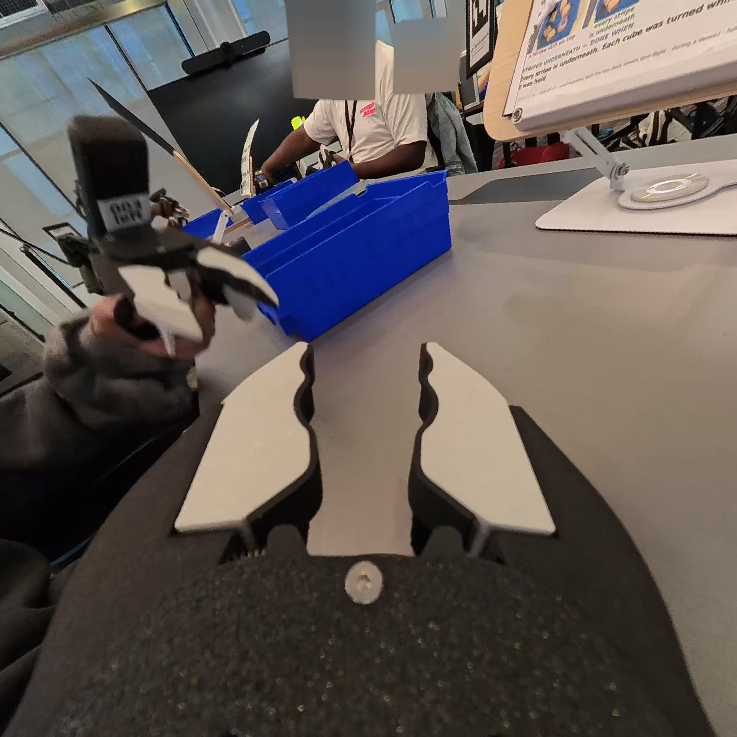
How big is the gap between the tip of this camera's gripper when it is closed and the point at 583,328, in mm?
206

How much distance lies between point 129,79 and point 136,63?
0.189 meters

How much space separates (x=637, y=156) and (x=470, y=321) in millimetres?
432

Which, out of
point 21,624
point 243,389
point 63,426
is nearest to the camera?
point 243,389

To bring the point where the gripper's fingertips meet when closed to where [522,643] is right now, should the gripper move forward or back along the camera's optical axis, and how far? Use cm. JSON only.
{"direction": "back", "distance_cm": 10.0}

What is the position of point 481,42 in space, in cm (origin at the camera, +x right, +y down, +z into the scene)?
(35.0, -101.0, 95.6)

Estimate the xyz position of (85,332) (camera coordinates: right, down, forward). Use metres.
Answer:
(-0.269, -0.034, 0.294)

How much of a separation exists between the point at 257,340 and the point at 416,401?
32.2cm

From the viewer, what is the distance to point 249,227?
61.37 inches

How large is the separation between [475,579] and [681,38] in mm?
386

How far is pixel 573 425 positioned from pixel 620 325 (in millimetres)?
106

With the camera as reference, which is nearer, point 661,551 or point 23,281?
point 661,551

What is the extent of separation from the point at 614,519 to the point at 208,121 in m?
4.239

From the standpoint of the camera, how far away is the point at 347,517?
20.3cm

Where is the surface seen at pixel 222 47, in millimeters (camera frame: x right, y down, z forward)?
(-1331, -2930, 2825)

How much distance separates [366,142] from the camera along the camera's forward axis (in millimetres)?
1281

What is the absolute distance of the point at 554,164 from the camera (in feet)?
1.928

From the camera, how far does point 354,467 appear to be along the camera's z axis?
0.231 metres

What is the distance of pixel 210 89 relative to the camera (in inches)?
117.61

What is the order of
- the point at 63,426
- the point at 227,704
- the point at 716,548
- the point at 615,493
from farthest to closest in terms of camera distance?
the point at 63,426 > the point at 615,493 > the point at 716,548 > the point at 227,704

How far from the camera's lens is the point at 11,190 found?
354.1 cm

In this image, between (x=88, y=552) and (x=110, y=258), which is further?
(x=110, y=258)

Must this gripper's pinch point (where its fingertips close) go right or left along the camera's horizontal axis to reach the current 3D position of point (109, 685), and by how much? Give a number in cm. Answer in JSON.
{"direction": "left", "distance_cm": 3.2}

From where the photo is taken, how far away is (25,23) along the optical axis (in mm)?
2712

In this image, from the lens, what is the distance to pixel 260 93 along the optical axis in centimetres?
317.7

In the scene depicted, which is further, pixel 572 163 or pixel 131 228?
pixel 572 163

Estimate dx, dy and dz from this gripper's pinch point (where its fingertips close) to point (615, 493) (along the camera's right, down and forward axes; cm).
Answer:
(12.7, 7.4, 1.4)
